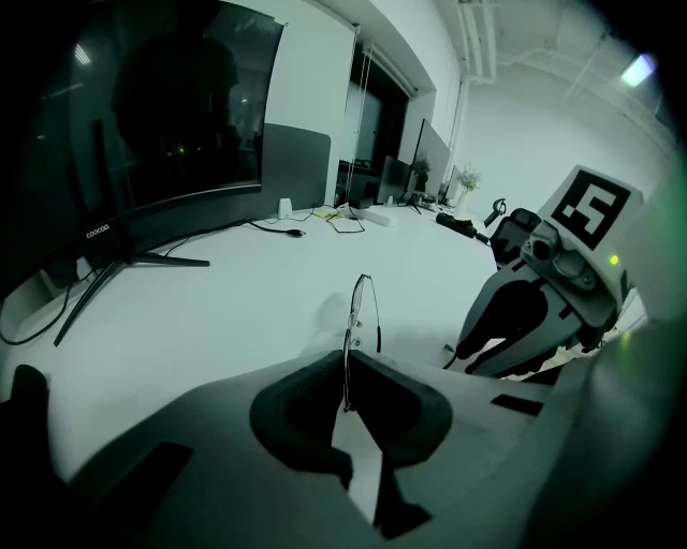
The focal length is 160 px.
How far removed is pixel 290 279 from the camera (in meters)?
0.249

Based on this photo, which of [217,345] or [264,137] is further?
[264,137]

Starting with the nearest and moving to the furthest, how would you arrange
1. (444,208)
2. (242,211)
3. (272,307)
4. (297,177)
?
1. (272,307)
2. (242,211)
3. (297,177)
4. (444,208)

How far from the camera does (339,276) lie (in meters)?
0.275

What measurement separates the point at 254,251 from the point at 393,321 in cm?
28.1

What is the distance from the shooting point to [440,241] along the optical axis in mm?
514

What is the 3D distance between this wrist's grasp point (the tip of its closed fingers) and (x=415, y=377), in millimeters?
51

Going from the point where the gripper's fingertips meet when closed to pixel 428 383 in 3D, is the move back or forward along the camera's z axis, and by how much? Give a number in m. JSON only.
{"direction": "back", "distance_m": 0.050}

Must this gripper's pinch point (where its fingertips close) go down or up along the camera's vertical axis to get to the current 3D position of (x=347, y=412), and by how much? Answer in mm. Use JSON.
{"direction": "down", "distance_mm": 79}

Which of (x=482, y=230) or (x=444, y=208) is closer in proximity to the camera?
(x=482, y=230)

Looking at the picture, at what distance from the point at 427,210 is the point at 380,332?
114.1 cm

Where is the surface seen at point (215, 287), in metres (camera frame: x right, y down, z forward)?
(-0.193, 0.022, 0.203)

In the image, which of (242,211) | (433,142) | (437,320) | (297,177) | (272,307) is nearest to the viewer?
(272,307)

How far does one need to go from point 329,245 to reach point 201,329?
0.285 meters

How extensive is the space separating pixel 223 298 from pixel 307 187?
1.388 ft

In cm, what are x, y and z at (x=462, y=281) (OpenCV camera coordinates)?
(26.7, 1.8, 32.2)

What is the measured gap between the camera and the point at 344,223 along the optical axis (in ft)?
1.627

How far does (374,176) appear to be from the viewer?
1.246m

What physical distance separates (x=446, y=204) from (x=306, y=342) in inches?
86.23

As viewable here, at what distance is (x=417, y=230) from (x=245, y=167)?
57.0 centimetres

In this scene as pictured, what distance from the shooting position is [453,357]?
0.170m

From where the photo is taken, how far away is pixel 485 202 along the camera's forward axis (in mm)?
1699

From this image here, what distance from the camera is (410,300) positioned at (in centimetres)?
24.9

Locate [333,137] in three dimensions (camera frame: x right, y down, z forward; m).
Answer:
(-0.058, -0.676, 0.664)

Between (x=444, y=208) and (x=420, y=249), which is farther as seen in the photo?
(x=444, y=208)

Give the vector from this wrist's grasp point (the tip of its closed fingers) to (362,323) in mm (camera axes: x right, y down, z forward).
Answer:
(14, 11, 92)

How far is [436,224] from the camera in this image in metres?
0.725
